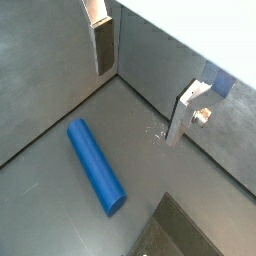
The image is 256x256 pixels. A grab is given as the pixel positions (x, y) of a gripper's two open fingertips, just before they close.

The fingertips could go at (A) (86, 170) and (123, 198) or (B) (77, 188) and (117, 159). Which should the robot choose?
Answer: B

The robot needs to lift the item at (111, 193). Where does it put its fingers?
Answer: [[79, 177], [108, 154]]

